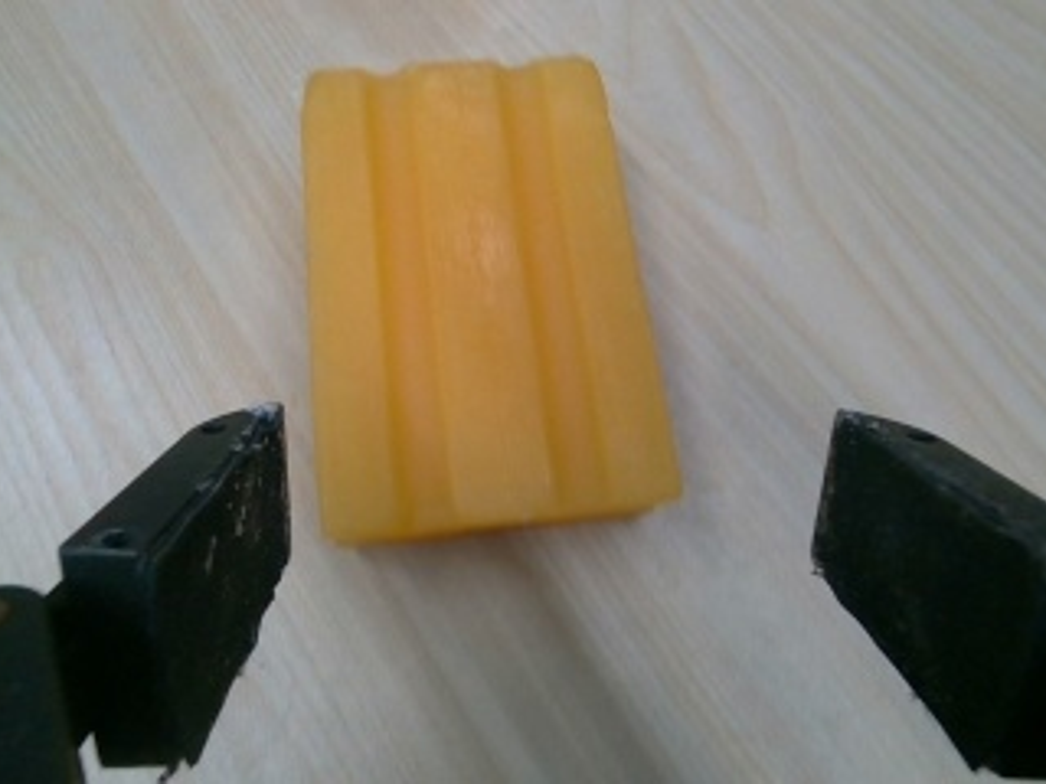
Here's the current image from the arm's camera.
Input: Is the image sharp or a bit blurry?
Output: A bit blurry.
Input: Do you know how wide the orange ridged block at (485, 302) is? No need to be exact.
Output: roughly 7 cm
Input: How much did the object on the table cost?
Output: Can't tell from the photo.
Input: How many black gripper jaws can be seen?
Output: There are two black gripper jaws.
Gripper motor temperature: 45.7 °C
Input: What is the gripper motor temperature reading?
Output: 45.7 °C
